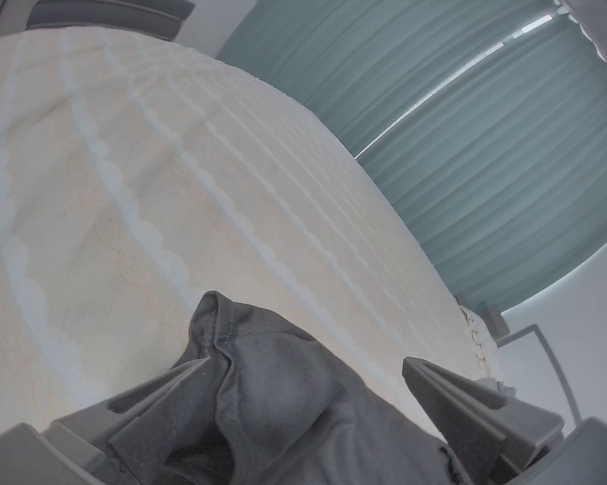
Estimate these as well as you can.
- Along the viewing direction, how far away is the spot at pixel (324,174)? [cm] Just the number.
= 43.4
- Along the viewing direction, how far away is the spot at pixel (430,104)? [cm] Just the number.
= 104.8
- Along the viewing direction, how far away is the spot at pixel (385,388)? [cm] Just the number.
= 17.8
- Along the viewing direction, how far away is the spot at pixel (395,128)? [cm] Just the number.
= 119.2
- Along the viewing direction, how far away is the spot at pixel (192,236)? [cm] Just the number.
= 13.4
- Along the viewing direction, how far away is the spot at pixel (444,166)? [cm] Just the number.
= 114.0
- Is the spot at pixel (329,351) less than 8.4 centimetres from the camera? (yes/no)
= No
